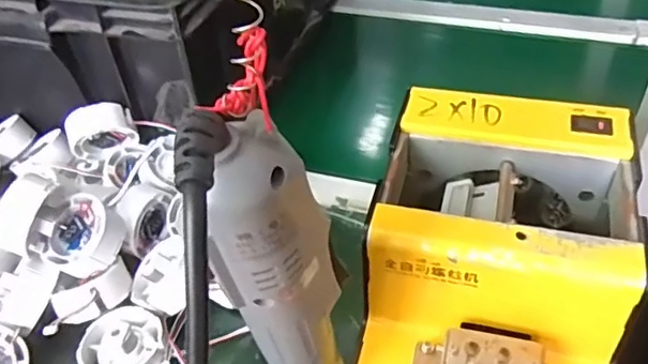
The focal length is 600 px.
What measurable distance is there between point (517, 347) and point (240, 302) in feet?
0.47

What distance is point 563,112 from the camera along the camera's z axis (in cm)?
33.1

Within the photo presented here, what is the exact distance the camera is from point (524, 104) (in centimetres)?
33.7

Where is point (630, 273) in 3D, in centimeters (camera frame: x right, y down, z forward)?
(13.1, 3.9, 25.7)

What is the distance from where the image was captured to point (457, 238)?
0.28 meters

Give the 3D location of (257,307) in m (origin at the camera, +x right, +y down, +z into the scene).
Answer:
(-0.023, 0.045, 0.213)

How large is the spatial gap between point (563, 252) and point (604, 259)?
0.055ft

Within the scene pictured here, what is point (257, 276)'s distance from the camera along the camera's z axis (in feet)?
0.65

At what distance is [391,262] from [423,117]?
0.09m

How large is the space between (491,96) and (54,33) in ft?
1.09

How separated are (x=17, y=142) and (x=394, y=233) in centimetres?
41.0

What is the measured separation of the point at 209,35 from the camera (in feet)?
1.59

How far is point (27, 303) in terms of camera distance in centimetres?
41.2

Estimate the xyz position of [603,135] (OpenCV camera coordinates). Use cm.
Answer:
(14.9, -2.4, 31.9)

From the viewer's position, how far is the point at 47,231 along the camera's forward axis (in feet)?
1.35

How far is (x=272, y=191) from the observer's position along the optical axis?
17.3 centimetres

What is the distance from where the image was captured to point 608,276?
258mm
